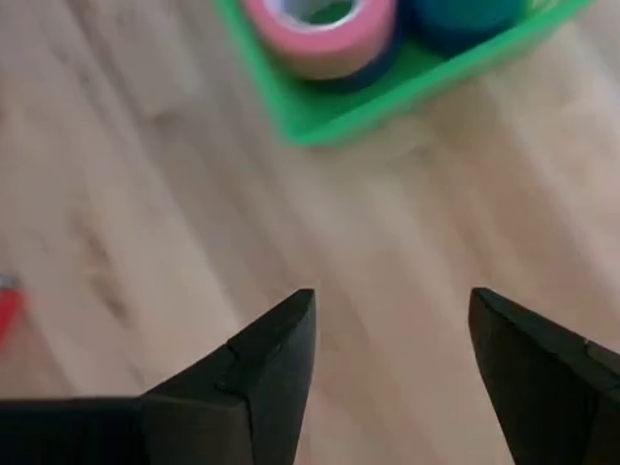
Of the point at x=273, y=326 and the point at x=105, y=125, the one with the larger depth is the point at x=105, y=125.
From where the picture was taken, the point at x=248, y=100 is about 22.2 cm away.
A straight line from the point at x=248, y=100 to the point at x=47, y=80 would be 11.2 cm long.
The distance between the lens and the point at x=147, y=109 is 23.0 cm.
Given the point at x=47, y=80 and the point at x=434, y=211, the farther one from the lens is the point at x=47, y=80.
From where the picture was taken, the point at x=280, y=233 is about 21.2 cm away.
